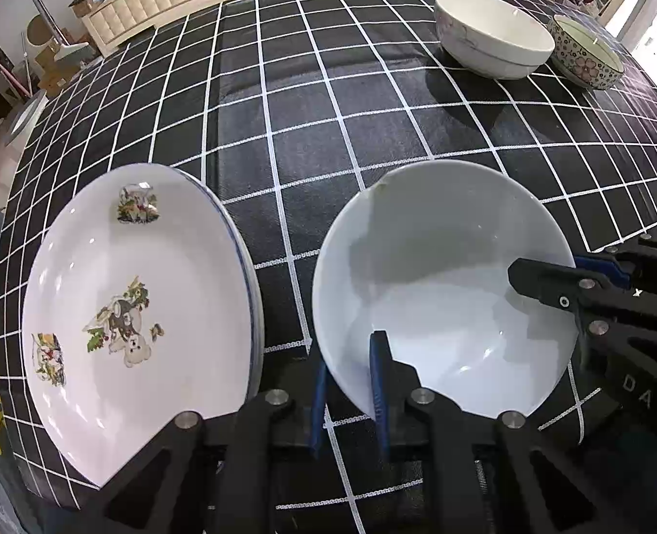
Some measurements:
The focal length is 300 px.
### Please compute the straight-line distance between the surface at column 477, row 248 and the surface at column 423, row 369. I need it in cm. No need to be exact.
7 centimeters

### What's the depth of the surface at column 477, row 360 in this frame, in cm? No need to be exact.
13 centimeters

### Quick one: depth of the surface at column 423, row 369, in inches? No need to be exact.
5 inches

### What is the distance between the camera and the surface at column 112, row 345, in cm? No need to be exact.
14 centimeters

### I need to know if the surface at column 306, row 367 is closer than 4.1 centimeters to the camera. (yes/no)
No

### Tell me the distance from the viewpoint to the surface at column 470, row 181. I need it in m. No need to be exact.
0.12 meters

